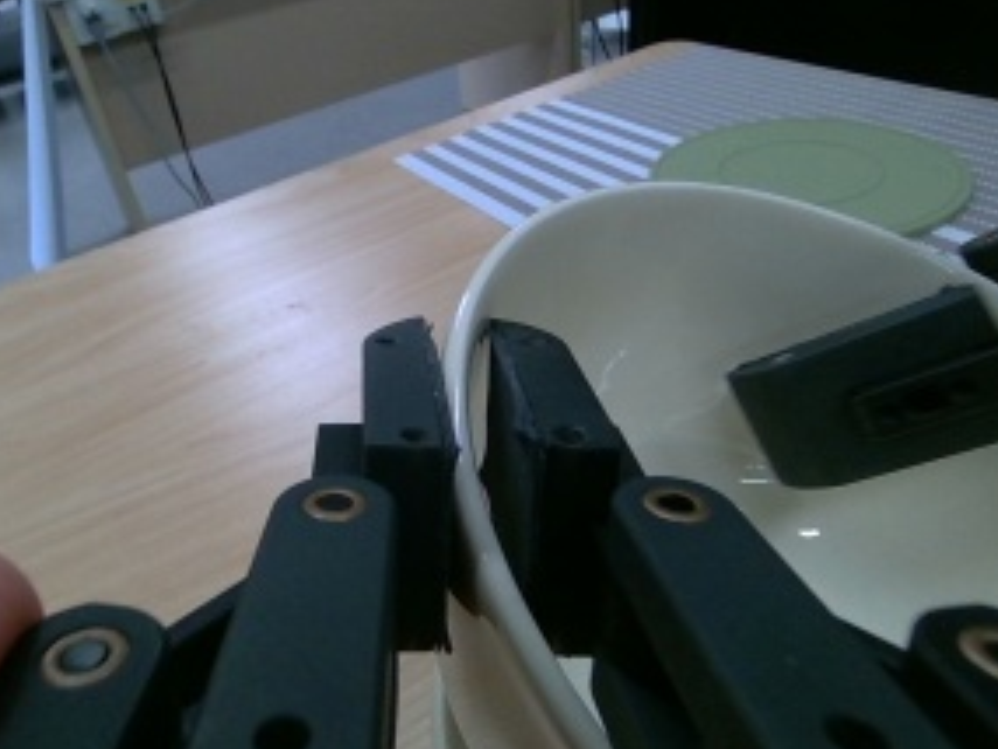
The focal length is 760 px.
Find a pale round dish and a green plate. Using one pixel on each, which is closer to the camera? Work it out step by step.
Pale round dish: at (684, 278), depth ≈ 14.3 cm
Green plate: at (863, 169), depth ≈ 42.2 cm
Comparison: 14.3 < 42.2
Answer: pale round dish
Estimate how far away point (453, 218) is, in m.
0.465
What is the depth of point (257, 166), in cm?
234.9
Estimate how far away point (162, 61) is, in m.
1.500
